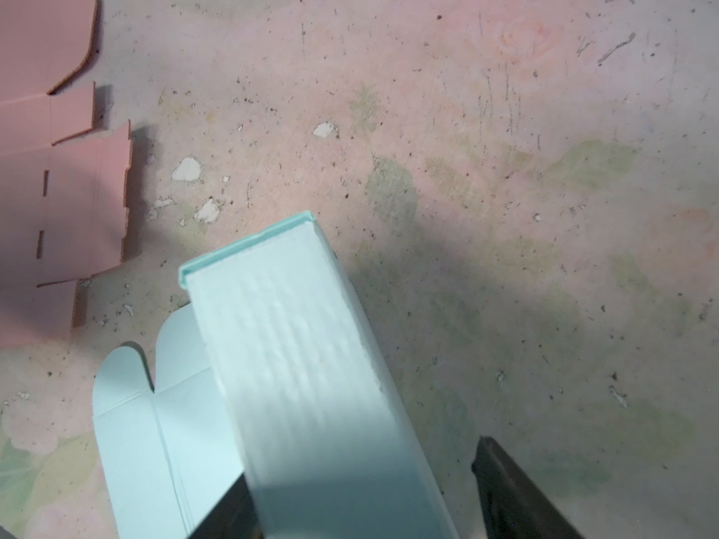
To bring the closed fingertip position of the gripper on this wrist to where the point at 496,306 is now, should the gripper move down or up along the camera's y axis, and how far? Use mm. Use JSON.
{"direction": "up", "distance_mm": 34}

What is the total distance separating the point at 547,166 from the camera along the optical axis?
0.18 metres

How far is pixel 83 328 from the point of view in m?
0.22

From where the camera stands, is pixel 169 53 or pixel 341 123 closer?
pixel 341 123

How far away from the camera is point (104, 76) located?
256 millimetres

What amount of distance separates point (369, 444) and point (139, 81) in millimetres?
299

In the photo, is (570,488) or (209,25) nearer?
(570,488)

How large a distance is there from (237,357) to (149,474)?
178mm

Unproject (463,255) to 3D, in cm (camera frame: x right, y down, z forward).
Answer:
(6.3, -0.7, 17.9)

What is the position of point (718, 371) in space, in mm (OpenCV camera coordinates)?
(186, 49, 145)

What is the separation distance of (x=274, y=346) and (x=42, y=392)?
0.24m

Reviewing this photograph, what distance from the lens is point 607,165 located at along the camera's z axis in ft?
0.57

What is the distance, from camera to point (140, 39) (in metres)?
0.26

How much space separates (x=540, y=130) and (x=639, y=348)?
0.13 metres

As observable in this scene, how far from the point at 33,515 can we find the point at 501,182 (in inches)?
14.03

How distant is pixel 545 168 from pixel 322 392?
18.1 cm

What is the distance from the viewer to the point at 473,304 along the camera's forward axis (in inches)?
6.82

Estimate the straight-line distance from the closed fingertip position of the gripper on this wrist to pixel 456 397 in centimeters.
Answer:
9.1

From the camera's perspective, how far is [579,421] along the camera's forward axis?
153 mm

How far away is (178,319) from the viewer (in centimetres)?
20.6

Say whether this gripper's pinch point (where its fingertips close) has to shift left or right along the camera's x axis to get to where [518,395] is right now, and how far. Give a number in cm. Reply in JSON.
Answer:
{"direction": "right", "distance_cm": 8.3}

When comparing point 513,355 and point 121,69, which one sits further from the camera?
point 121,69

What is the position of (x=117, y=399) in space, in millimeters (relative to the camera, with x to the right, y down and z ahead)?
(-157, 80, 204)

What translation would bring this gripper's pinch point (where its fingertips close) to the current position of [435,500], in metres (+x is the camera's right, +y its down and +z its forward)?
(0.014, -0.001, -0.020)

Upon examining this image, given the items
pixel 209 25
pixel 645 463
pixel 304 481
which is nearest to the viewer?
pixel 304 481

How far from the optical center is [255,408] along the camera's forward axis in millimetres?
76

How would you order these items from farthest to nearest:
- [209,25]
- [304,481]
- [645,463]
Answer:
[209,25]
[645,463]
[304,481]
